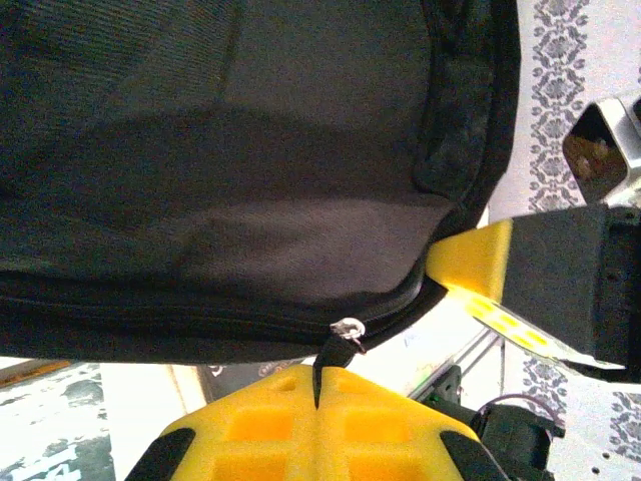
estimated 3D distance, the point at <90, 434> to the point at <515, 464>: 38 cm.
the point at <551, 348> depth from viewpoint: 15 cm.
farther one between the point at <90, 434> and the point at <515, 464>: The point at <515, 464>.
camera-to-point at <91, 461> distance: 20 cm.
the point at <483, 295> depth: 15 cm.
